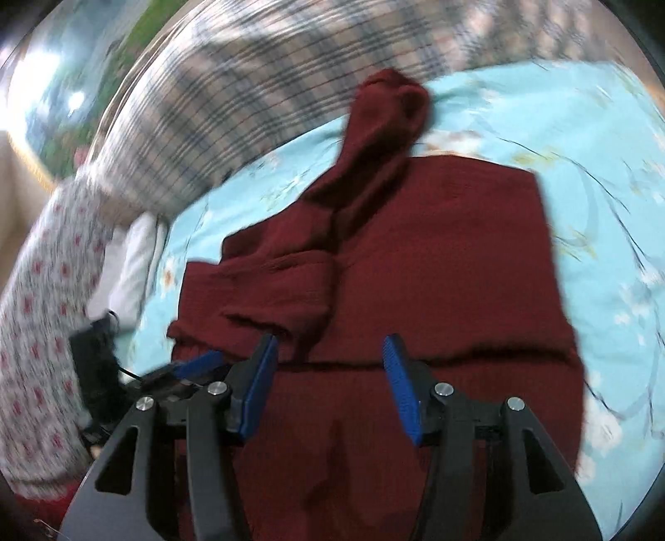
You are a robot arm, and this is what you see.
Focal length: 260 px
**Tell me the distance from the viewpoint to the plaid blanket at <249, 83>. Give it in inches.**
approx. 13.2 in

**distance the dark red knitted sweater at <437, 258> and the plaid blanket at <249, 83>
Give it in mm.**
approx. 411 mm

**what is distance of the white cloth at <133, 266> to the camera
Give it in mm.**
approx. 516 mm

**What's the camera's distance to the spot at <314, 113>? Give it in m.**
approx. 0.384 m

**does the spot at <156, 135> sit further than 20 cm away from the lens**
yes

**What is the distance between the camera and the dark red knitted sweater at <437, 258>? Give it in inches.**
approx. 7.9 in

